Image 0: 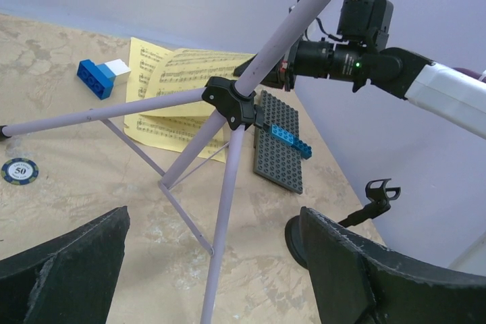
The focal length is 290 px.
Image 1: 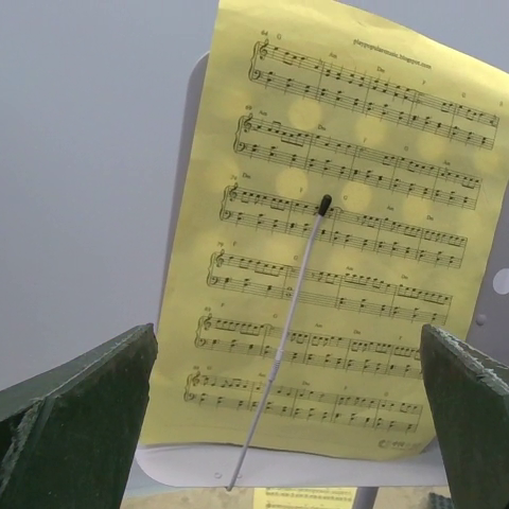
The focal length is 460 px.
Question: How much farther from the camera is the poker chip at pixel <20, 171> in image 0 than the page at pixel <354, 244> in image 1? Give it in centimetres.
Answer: 8

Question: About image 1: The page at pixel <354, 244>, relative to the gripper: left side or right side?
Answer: right

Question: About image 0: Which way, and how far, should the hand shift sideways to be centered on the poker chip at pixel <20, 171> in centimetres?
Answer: left 27

